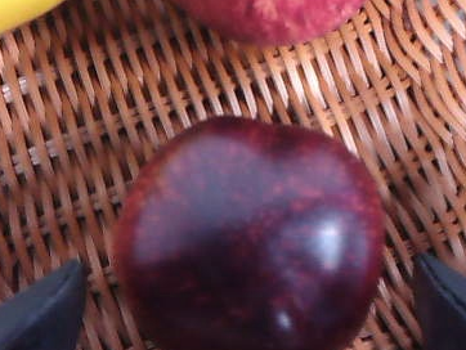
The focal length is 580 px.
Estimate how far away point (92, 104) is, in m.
0.181
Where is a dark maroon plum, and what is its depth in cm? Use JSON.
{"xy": [249, 238], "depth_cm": 10.8}
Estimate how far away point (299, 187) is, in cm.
11.2
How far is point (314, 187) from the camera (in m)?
0.112
